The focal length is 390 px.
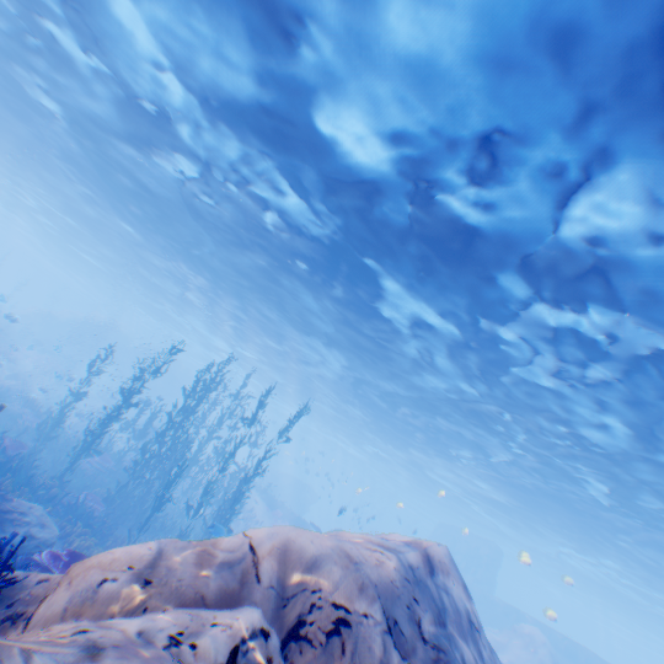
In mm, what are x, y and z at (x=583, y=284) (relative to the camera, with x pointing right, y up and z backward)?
(6074, 1139, -9662)

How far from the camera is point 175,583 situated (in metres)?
3.08

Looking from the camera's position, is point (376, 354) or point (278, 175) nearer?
point (278, 175)

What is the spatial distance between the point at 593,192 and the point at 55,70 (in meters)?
17.9

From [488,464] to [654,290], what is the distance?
19521 millimetres

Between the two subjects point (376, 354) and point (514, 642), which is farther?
point (514, 642)

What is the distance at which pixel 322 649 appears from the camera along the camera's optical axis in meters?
3.20

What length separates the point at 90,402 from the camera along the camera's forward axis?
3421 cm

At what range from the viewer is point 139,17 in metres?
10.2

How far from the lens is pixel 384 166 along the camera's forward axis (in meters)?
9.93

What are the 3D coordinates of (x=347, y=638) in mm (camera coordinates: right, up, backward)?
(124, -2581, -3262)

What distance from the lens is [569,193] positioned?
26.2 feet

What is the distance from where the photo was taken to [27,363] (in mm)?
33503

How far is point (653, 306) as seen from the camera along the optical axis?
9.12 m

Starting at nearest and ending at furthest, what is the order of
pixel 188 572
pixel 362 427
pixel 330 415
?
pixel 188 572 < pixel 362 427 < pixel 330 415

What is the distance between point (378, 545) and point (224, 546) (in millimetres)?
1755

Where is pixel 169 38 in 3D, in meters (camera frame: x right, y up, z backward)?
(-4.23, 7.57, -10.25)

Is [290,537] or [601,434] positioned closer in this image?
[290,537]

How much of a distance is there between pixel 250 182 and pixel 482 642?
44.1ft

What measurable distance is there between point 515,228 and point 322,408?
1299 inches

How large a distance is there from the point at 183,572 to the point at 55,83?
62.6ft

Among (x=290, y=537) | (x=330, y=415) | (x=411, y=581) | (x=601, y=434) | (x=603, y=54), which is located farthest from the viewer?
(x=330, y=415)

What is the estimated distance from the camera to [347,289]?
16.3 m
